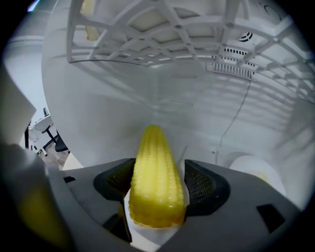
Can you tell me whether the surface at (203,85) or the surface at (180,121) is closer to the camera? surface at (203,85)
Is the surface at (223,125) or the surface at (170,120) the nearer one? surface at (223,125)
The surface at (204,110) is how far from the camera? Measure in cm. No need to be exact. Leave out the unit. 13
Please tell me the depth of the surface at (189,120) as seen from the camera. Measure in cm. No need to be exact. Leave out the unit. 15
distance camera the surface at (206,89)
Measure in cm. No need to be exact. Leave out the unit. 11
Can you estimate how far the surface at (206,89) is from the surface at (223,125)? Measure in cm. No need to be exact. Leave out the unit. 7
The surface at (189,120) from the surface at (170,120), distance? Measure in cm. No need to be exact. Leave out the unit. 4
